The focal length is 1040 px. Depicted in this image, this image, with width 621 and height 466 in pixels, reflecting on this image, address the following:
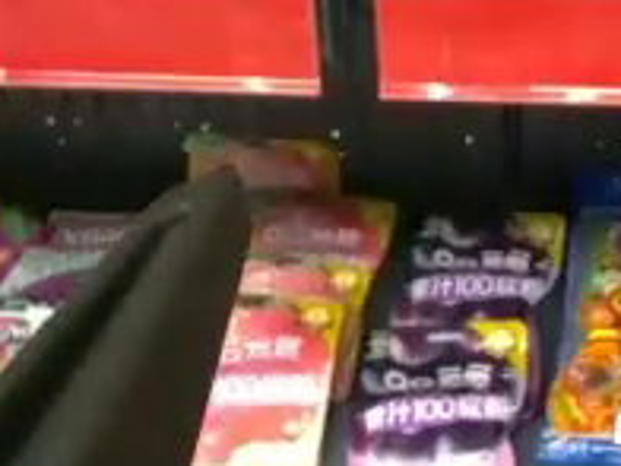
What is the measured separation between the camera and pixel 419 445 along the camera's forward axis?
2.077ft

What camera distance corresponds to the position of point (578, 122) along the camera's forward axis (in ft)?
2.310

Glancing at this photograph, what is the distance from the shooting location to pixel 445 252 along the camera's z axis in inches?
28.48

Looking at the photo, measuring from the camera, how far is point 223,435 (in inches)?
26.18

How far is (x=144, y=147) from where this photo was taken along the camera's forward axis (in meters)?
0.833

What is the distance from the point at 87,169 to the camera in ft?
2.829

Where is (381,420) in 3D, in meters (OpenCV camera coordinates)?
(0.046, 0.117, 0.653)

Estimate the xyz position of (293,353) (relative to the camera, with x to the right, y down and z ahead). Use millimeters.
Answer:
(-7, 76, 674)

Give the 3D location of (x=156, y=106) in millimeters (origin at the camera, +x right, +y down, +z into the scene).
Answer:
(-104, -91, 811)

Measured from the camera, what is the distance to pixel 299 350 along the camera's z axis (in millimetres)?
674

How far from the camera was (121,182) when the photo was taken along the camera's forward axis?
86.3cm

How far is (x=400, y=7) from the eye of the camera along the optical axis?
0.979ft
